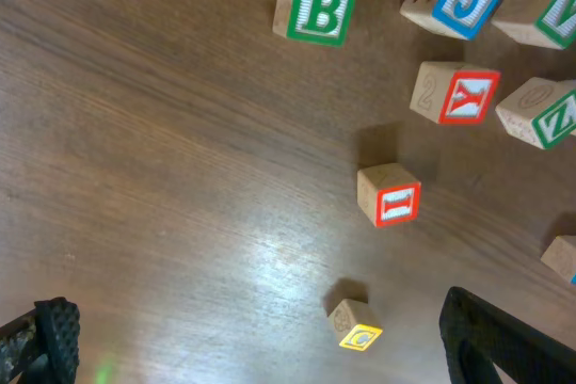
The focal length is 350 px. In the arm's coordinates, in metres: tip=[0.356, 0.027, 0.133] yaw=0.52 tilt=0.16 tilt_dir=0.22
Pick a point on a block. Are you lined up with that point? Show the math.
Block: at (456, 85)
Where the gripper would land: (214, 137)
Error right in the image: about 0.135 m
Error up in the image: about 0.036 m
Image right, in the arm's axes = (cos(yaw), sin(yaw)) = (cos(0.52), sin(0.52)) = (0.868, 0.497)
Image up, in the arm's axes = (-sin(yaw), cos(yaw)) = (-0.497, 0.868)
Move = error right * image right + error up * image up = 0.135 * (0.868, 0.497) + 0.036 * (-0.497, 0.868) = (0.099, 0.098) m
Goal = tip + move = (0.356, 0.027) + (0.099, 0.098) = (0.455, 0.125) m
Distance to move = sqrt(0.099^2 + 0.098^2) = 0.139 m
Lined up (within 0.02 m)? 0.139 >= 0.02, so no
